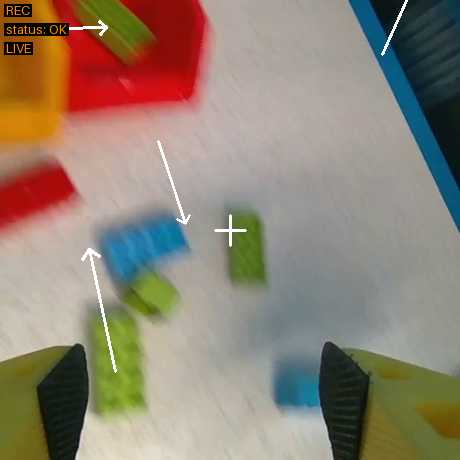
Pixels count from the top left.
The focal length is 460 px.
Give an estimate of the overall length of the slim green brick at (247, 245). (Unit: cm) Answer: Approximately 6.5 cm.
